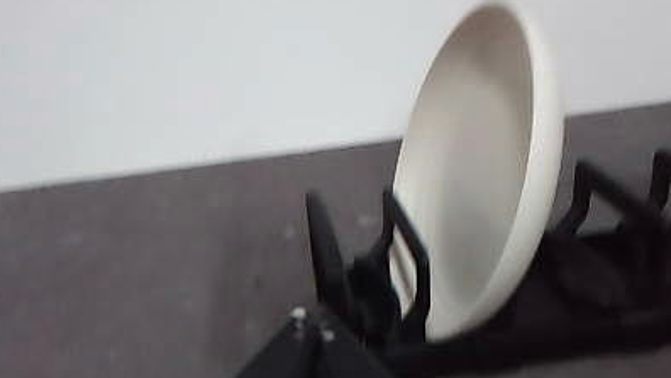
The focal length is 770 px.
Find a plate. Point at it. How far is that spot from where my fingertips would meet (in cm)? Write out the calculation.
Where the fingertips would meet: at (311, 336), depth ≈ 13.3 cm
Plate: at (482, 146), depth ≈ 46.9 cm
Ahead = object depth − fingertip depth = 46.9 − 13.3 = 33.6 cm
Right of the fingertips ≈ 10.4 cm
Down from the fingertips ≈ -4.8 cm
Straight-line distance = √(ahead² + right² + down²) = √(33.6² + 10.4² + (-4.8)²) = 35.5 cm
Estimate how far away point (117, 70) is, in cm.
76.8
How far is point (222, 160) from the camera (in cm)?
81.5
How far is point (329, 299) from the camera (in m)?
0.407
